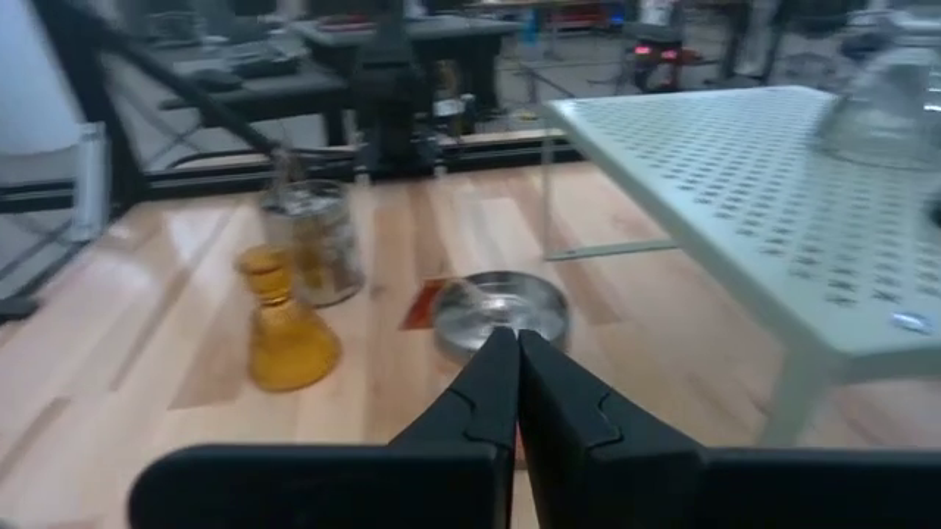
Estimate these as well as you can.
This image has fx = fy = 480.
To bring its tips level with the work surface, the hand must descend 16.7cm.
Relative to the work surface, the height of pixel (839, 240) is 15.0cm.
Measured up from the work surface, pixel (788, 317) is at 14.7cm.
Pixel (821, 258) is 15.0cm above the work surface.
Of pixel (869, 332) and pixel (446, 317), pixel (446, 317) is lower.
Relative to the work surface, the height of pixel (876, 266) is 14.9cm.
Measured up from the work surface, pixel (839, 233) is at 15.0cm.
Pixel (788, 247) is 15.0cm above the work surface.
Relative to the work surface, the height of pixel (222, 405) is 0.0cm.
